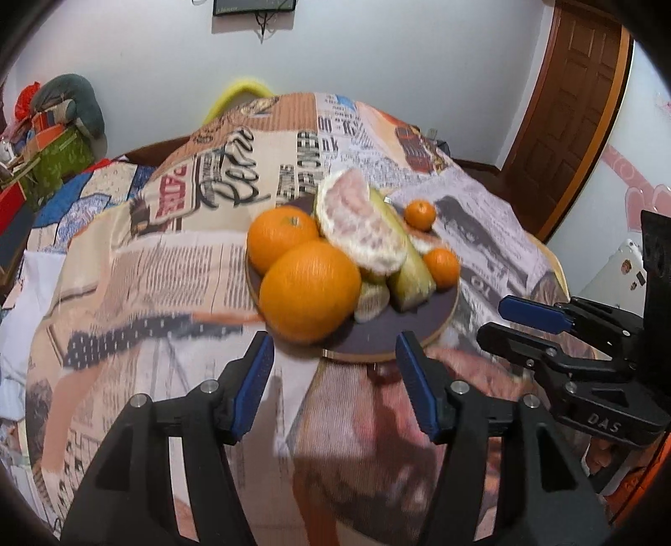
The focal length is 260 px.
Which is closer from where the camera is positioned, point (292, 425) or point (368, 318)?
point (292, 425)

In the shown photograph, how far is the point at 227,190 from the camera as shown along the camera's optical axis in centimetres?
30.9

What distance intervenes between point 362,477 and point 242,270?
18.5 cm

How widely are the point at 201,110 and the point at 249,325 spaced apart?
1428 mm

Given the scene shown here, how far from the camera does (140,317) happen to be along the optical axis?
15.7 cm

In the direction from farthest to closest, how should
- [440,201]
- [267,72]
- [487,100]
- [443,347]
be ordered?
1. [487,100]
2. [267,72]
3. [440,201]
4. [443,347]

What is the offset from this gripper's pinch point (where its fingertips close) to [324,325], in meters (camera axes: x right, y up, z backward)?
(-0.007, 0.003, -0.016)

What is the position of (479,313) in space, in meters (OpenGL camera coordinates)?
(0.136, -0.040, -0.215)

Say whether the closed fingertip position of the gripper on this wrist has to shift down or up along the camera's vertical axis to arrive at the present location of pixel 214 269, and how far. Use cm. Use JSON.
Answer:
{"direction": "up", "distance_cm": 3.6}

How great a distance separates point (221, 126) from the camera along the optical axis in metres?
0.492

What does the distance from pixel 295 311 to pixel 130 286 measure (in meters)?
0.174

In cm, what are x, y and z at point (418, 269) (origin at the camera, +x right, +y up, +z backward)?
(6.5, 0.1, -19.7)

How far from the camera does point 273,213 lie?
19.6cm

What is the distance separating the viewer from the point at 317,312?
13.9 centimetres

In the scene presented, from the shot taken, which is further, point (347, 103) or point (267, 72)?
point (267, 72)

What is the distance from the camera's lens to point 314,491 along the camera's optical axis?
11.0 centimetres

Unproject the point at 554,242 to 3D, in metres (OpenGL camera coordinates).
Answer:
(1.194, 0.158, -1.035)

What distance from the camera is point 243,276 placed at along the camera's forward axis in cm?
21.1

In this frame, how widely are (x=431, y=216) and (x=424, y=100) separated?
1.611 m

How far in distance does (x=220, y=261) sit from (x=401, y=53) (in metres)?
1.602

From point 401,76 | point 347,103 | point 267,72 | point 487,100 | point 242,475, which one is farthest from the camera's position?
point 487,100

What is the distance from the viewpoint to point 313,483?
11.3 centimetres

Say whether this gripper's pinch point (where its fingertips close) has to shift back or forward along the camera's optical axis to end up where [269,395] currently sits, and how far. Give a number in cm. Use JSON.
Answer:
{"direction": "forward", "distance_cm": 2.0}

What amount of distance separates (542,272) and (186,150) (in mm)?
726

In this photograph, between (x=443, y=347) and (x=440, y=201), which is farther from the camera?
(x=440, y=201)

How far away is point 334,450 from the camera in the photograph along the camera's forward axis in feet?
0.426

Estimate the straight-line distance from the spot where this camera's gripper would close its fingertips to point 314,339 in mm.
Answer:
29
